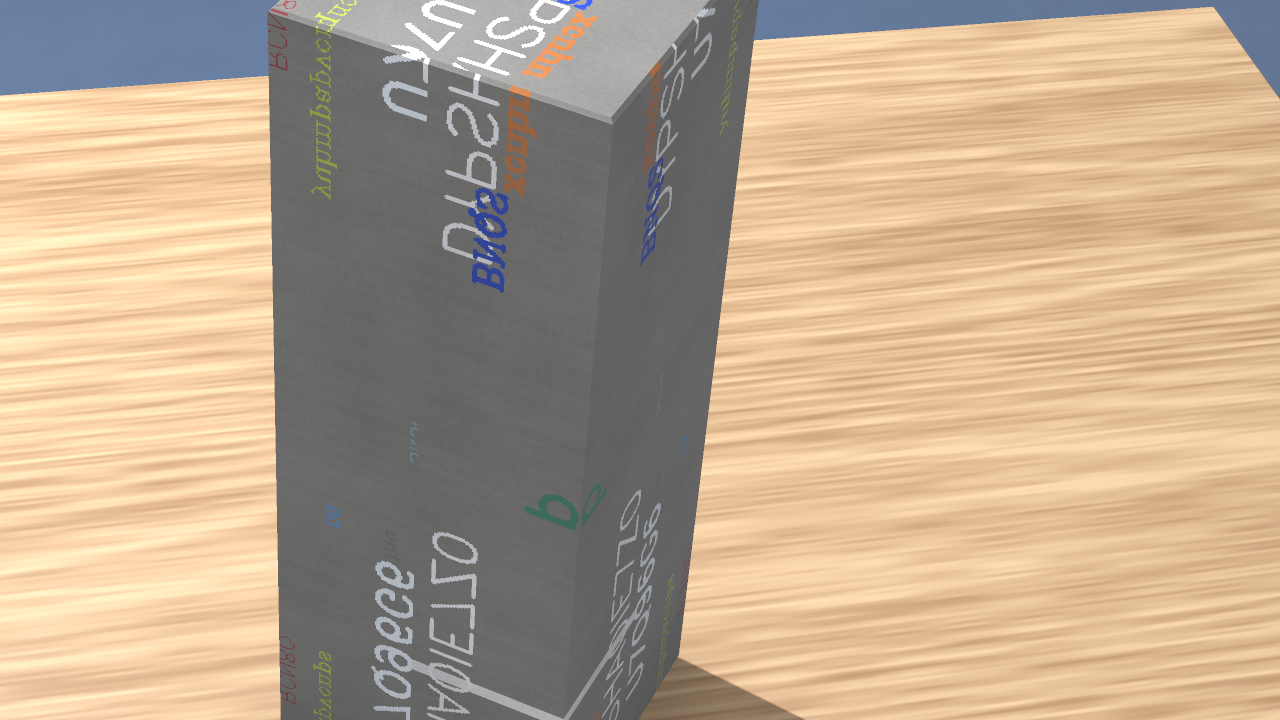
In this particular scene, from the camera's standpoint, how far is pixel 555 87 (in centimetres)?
48.1

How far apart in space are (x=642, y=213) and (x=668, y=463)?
9.4cm

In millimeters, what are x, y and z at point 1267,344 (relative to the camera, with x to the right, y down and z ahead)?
(182, -4, 770)

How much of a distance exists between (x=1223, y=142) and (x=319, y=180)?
0.417 m

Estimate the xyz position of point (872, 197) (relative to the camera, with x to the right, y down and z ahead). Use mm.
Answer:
(71, -49, 811)

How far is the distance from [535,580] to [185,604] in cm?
14.0

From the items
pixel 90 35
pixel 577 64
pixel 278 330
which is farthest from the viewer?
pixel 90 35

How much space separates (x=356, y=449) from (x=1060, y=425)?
25.3 centimetres

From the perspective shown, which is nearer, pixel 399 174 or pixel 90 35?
pixel 399 174

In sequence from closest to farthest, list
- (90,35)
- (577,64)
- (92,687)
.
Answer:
(577,64) < (92,687) < (90,35)

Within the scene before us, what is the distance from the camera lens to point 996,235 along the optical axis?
80.1cm

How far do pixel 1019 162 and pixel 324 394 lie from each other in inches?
13.53

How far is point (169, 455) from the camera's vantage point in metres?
0.700

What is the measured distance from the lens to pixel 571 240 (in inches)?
19.47

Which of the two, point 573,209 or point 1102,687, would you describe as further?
point 1102,687

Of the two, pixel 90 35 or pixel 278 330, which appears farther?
pixel 90 35

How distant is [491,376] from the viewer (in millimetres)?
524

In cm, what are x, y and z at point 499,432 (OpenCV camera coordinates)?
(-2.8, 1.5, 53.3)

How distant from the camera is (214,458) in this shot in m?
0.701

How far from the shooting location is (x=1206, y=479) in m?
0.724

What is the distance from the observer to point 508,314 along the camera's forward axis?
0.513 meters

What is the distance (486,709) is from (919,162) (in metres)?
0.303

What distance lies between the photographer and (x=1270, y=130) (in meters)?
0.854
